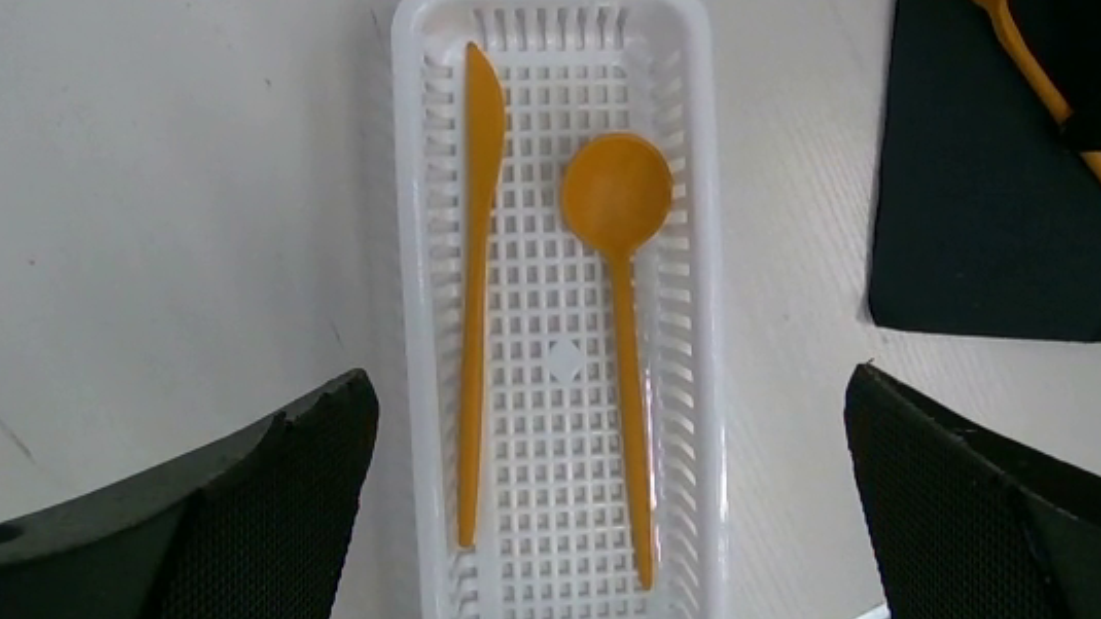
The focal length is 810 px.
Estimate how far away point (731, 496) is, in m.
0.322
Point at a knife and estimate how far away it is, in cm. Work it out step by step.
Position in the image: (476, 301)
Opposite edges: (476, 533), (485, 58)
Apparent size = √((485 − 476)² + (533 − 58)²) = 475 px
True size ≈ 18.1 cm
Distance from the camera = focal length × true size / apparent size = 810 × 18.1 / 475 = 30.9 cm
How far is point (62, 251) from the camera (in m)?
0.290
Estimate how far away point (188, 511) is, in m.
0.085
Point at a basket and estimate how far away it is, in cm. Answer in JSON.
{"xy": [708, 406], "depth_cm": 28.3}
